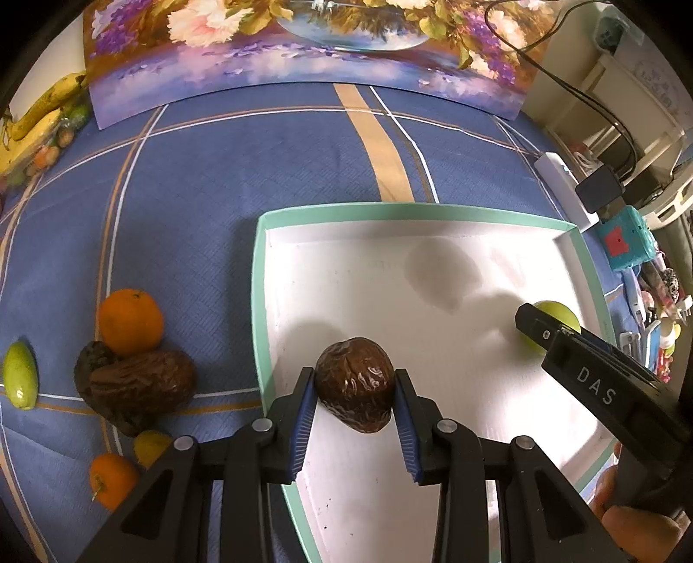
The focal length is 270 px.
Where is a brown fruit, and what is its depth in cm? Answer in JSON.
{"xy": [354, 374], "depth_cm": 9.8}
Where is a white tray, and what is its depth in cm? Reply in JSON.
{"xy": [434, 282], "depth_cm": 15.7}
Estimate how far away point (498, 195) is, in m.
0.199
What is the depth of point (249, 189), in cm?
15.0
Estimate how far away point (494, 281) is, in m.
0.169
